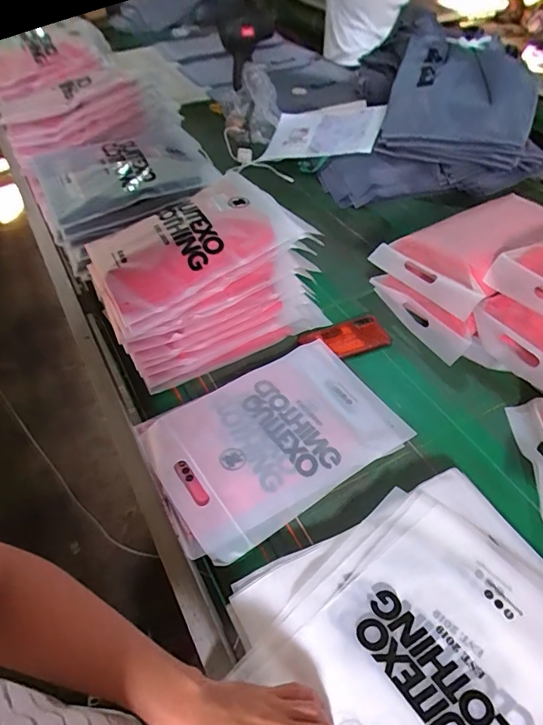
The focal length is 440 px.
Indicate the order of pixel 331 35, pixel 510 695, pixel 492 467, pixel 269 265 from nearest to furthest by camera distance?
1. pixel 510 695
2. pixel 492 467
3. pixel 269 265
4. pixel 331 35

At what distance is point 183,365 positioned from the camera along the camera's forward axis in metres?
0.78

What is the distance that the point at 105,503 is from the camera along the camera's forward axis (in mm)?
1564

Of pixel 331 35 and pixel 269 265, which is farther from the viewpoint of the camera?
pixel 331 35

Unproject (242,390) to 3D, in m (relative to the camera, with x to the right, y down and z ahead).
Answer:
(-0.047, 0.049, 0.731)

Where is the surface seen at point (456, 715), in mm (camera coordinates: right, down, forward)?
(186, 356, 404)

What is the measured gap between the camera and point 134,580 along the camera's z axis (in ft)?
4.48

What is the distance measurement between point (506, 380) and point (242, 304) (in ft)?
1.54

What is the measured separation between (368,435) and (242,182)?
0.48 m

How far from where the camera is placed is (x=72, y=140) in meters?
0.94

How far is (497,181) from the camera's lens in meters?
1.16

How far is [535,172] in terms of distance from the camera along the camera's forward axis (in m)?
1.17

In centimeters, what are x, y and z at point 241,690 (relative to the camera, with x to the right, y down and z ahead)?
(-2.9, 31.7, 39.9)

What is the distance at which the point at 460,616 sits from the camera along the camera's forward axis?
1.516 ft

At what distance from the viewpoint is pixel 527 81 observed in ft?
3.48

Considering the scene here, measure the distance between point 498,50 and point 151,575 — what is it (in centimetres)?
171.9

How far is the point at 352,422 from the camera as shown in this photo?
683mm

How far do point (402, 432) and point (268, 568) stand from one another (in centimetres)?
29.8

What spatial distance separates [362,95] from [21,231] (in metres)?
1.67

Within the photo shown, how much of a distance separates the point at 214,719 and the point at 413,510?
1.081ft

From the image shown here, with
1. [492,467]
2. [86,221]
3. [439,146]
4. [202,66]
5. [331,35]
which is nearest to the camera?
[492,467]

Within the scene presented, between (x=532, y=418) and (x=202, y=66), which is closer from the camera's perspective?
(x=532, y=418)

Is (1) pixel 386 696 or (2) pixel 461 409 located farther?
(2) pixel 461 409
